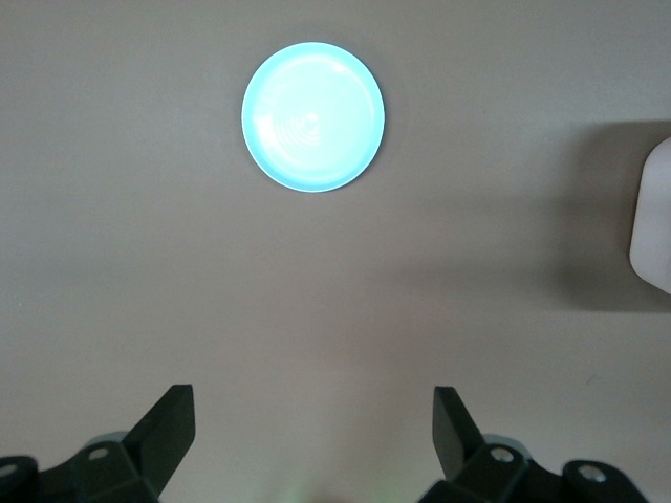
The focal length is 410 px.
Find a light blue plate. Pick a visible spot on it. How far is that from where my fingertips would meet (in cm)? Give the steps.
Where the fingertips would meet: at (313, 409), depth ~ 16.4 cm
Light blue plate: at (312, 107), depth ~ 53.3 cm
Forward = object depth - fingertip depth = 53.3 - 16.4 = 36.9 cm
Right of the fingertips ~ -2.4 cm
Down from the fingertips ~ -25.7 cm
Straight-line distance = sqrt(forward**2 + right**2 + down**2) = sqrt(36.9**2 + (-2.4)**2 + (-25.7)**2) = 45.0 cm
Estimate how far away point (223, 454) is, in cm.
67.2
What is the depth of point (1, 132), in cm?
57.3
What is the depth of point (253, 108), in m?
0.53
